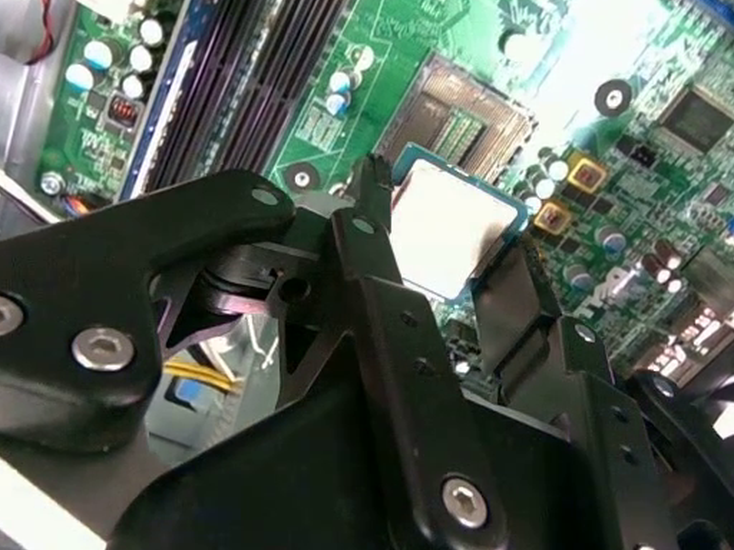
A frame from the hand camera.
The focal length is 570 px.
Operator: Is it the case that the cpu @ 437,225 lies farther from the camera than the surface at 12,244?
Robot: yes
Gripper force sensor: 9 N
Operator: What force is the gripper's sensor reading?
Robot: 9 N
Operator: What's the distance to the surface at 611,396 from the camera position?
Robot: 9.7 centimeters
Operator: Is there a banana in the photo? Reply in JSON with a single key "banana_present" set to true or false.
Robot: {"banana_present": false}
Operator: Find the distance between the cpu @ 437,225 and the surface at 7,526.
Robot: 10.9 centimeters
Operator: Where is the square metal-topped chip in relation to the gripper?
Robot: The chip is held between the gripper's black fingers.
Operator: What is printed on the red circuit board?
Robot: The circuit board is green, not red.
